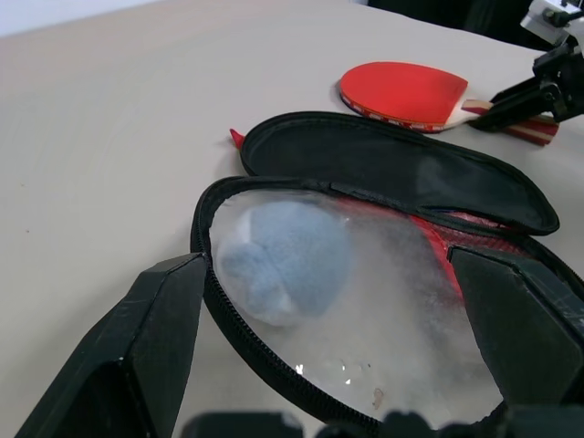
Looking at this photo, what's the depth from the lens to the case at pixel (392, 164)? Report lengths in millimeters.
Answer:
291 mm
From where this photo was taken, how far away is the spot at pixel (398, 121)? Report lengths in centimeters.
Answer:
35.5 cm
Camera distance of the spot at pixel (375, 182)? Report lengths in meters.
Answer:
0.274 m
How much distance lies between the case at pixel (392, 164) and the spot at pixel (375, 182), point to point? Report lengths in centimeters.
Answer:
3.0 cm
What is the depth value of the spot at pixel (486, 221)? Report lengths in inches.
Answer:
9.0 in
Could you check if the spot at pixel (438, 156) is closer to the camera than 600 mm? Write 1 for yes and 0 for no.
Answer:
1
